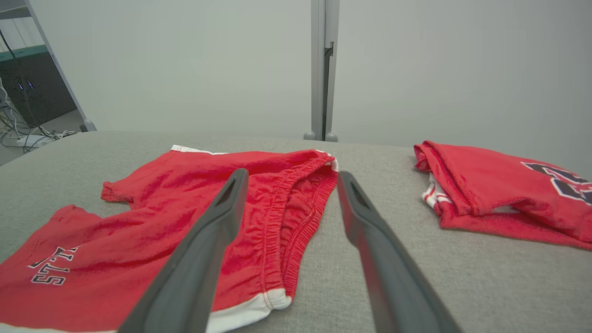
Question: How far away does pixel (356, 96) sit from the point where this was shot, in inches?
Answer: About 25.2 inches.

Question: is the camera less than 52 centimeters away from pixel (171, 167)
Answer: Yes.

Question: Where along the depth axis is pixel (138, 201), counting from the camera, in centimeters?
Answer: About 26.4 centimeters.

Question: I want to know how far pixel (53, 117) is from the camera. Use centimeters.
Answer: About 162.3 centimeters.

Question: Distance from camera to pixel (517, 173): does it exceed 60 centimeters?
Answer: No.

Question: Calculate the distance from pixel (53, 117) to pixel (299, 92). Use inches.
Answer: About 81.2 inches.

